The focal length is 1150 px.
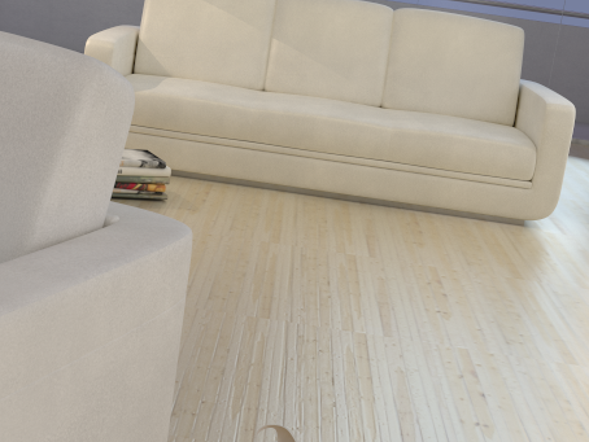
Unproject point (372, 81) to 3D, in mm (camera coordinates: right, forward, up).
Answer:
(377, 5575, 677)

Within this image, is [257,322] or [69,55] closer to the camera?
[69,55]

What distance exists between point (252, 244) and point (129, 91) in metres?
2.35

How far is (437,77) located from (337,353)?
106 inches

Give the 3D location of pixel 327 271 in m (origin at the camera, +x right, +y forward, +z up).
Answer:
(0.11, 3.95, -0.17)

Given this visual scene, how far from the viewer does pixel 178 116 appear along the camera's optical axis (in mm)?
5047

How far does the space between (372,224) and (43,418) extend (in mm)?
3333

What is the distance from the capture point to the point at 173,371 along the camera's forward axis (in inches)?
75.4

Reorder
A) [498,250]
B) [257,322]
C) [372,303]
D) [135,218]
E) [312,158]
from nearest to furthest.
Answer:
[135,218] < [257,322] < [372,303] < [498,250] < [312,158]

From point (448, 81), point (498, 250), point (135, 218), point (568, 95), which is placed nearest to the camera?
point (135, 218)

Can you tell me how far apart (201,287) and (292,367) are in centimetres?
66

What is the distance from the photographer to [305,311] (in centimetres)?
347

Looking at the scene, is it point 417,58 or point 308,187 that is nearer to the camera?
point 308,187

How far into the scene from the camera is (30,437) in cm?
148

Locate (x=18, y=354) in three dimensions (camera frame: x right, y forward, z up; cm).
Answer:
(-34, 141, -17)

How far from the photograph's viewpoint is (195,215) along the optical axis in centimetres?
446

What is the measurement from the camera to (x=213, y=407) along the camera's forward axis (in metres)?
2.66

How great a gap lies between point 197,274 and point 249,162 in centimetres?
148

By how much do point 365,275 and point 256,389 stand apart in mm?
1239

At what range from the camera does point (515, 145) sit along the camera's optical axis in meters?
5.08

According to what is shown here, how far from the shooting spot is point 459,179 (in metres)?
5.11

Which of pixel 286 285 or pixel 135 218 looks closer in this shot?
pixel 135 218

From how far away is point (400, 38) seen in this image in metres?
5.60
